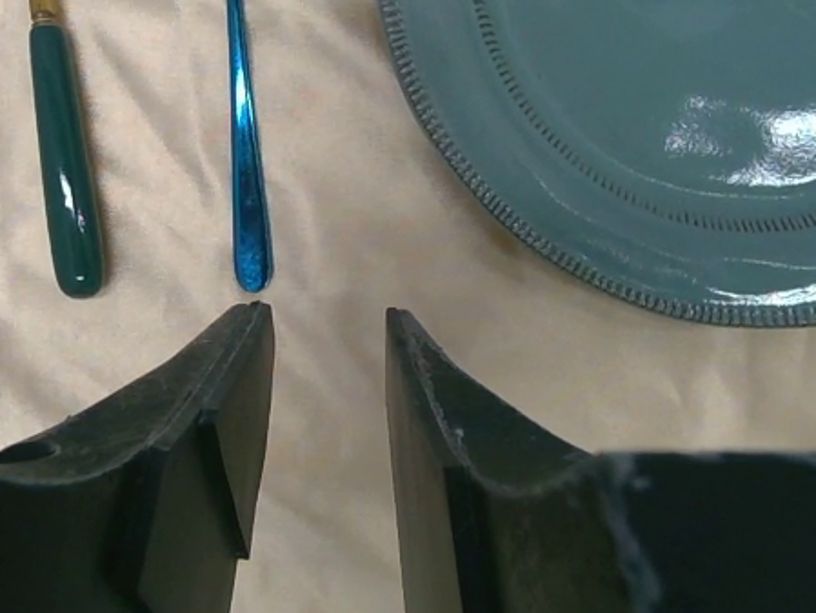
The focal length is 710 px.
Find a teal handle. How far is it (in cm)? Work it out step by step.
Position in the image: (69, 188)
Endpoints: (44, 22), (84, 298)
Apparent size = √((84 - 44)² + (298 - 22)²) = 279 px
Physical size ≈ 8.2 cm
Distance from the camera = focal length · physical size / apparent size = 710 · 8.2 / 279 = 20.9 cm
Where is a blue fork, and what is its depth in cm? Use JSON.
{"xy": [251, 213], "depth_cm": 21.5}
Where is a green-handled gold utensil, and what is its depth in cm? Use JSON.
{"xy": [80, 241], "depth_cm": 20.9}
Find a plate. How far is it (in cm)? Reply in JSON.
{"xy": [651, 0], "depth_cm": 20.4}
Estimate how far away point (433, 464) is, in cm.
7.1
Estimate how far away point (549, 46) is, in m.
0.204
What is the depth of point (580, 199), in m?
0.200
